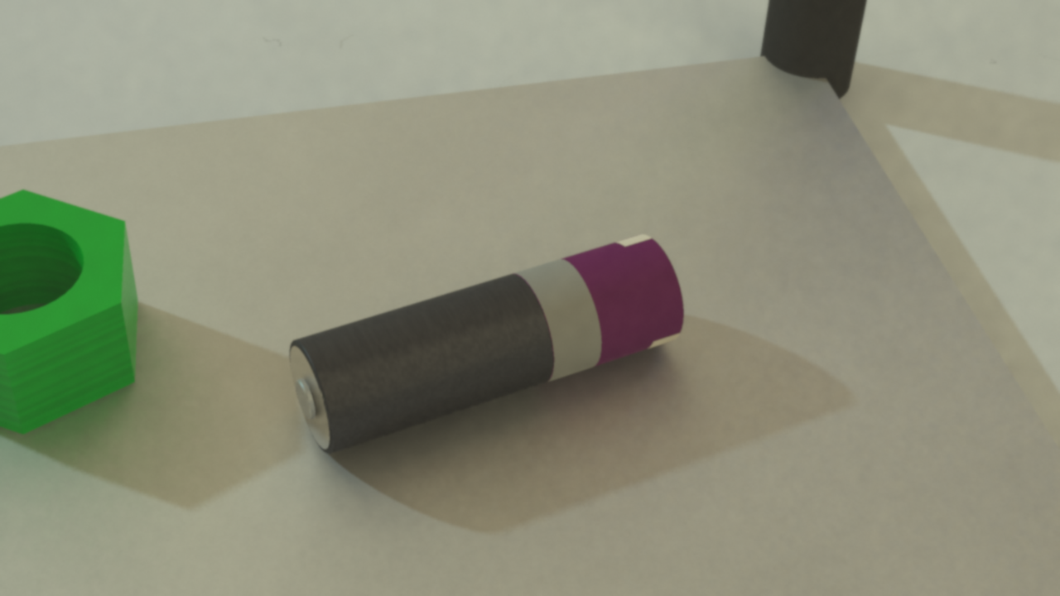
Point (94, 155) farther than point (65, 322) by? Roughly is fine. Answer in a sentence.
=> The depth offset of point (94, 155) relative to point (65, 322) is 7 cm.
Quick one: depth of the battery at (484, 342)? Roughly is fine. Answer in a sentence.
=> The camera is separated from the battery at (484, 342) by 30 cm.
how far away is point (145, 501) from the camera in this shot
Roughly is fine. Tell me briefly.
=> The range from the camera to point (145, 501) is 30 cm.
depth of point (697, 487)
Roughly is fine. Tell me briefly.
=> The distance from the camera to point (697, 487) is 30 cm.
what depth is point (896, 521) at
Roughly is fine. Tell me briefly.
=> Looking through the camera, point (896, 521) is about 30 cm away.
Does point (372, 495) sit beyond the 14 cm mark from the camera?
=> Yes
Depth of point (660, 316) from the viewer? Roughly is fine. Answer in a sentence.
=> From the look of it, point (660, 316) is 32 cm from the camera.
